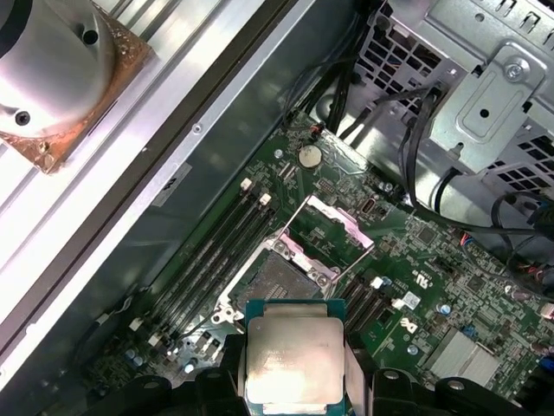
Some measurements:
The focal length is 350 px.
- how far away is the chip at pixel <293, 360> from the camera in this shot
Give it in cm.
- 14.2 centimeters
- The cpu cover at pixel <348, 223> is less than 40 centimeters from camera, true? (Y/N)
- Y
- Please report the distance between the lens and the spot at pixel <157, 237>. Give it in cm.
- 23.8 centimeters
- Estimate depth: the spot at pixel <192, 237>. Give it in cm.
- 29.8 centimeters
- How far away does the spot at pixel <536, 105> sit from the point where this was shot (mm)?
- 224 millimeters
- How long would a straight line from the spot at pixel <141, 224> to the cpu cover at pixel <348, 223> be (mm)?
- 174 millimeters
